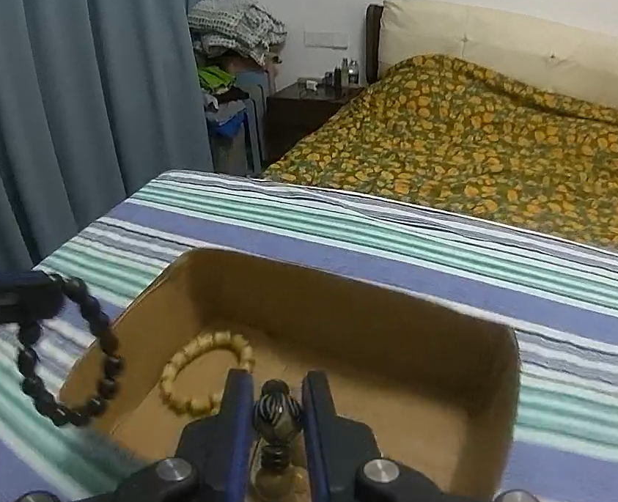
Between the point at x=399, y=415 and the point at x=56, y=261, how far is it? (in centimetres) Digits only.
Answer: 47.5
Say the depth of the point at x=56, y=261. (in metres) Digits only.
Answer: 0.543
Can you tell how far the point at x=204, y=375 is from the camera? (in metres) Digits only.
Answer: 0.384
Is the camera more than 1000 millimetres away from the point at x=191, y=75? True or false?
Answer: true
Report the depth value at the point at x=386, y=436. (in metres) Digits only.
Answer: 0.329
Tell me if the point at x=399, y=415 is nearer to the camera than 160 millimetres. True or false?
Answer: false
